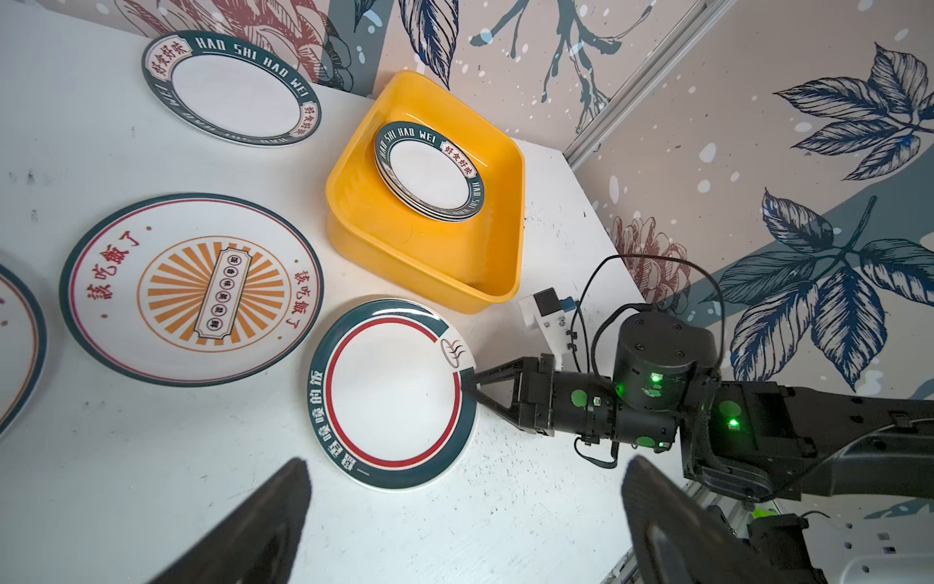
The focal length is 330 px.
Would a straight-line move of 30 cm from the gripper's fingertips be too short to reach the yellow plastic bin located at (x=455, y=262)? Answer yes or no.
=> Yes
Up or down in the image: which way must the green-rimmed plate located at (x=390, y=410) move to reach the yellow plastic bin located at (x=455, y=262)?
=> Up
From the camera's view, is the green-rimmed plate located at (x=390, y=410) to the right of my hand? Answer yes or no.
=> No
